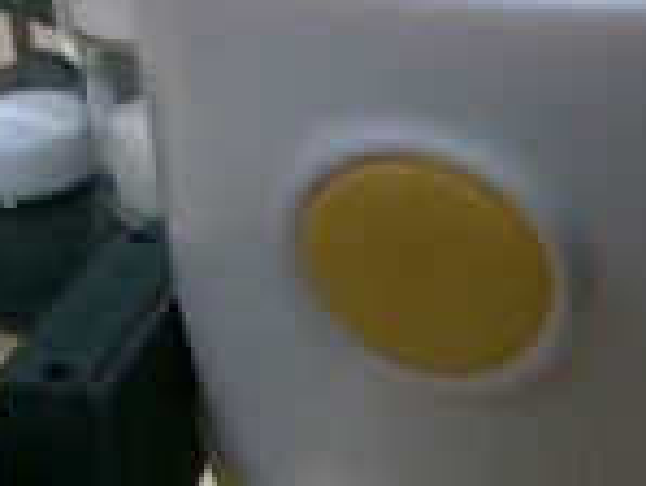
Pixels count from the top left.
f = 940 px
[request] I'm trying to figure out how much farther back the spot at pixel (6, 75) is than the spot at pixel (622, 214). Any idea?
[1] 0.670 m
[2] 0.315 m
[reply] 2
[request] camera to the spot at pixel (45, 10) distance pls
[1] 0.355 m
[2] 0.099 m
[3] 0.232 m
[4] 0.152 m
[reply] 1
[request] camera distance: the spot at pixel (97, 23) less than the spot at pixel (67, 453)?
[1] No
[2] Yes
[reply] 1
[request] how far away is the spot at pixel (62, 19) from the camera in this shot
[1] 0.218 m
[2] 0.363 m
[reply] 2
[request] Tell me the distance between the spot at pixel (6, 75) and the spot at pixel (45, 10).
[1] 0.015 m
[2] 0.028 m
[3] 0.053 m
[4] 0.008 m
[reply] 2
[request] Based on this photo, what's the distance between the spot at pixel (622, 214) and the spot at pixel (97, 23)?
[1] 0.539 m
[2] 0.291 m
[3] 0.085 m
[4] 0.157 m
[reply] 2
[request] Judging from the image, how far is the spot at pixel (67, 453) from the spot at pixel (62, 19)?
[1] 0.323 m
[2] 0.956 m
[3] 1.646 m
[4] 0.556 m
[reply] 1
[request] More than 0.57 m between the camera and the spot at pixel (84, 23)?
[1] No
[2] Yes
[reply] 1
